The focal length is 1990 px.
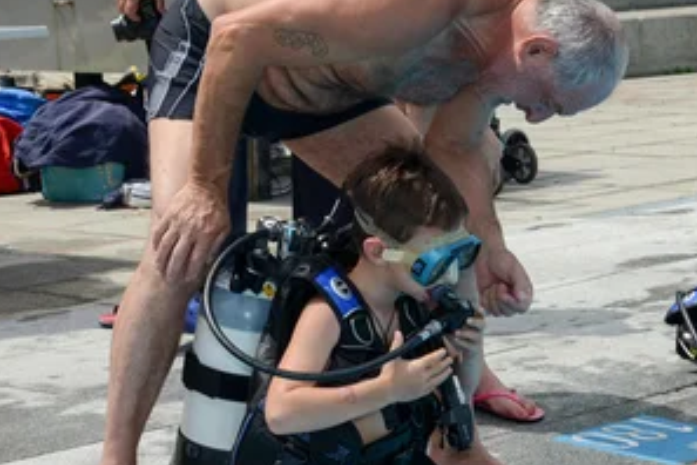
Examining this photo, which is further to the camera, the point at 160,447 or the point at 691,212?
the point at 691,212

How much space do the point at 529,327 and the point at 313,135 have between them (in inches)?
88.1

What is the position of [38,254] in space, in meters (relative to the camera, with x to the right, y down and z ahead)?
(-1.38, 0.10, 8.94)

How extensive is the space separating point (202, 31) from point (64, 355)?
2.24 meters

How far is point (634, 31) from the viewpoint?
57.9 ft

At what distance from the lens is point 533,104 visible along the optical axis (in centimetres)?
429

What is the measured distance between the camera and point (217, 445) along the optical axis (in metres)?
4.43

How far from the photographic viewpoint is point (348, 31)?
163 inches

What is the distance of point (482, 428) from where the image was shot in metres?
5.53

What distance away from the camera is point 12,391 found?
20.2 ft

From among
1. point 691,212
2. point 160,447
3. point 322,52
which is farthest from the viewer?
point 691,212

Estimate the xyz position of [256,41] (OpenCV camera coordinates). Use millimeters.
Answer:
(-192, -402, 4216)

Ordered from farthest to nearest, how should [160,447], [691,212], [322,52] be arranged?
1. [691,212]
2. [160,447]
3. [322,52]

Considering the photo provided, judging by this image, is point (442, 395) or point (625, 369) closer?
point (442, 395)

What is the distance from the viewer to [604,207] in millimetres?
9781

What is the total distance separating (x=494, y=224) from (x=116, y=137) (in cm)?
574

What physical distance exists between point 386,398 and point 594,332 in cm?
271

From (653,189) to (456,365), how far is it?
5.93m

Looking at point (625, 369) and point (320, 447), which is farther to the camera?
point (625, 369)

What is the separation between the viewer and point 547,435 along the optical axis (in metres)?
5.47

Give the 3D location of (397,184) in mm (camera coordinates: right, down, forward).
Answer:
(103, -101, 4175)

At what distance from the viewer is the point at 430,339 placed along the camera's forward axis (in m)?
4.16

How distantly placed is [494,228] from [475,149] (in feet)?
0.65
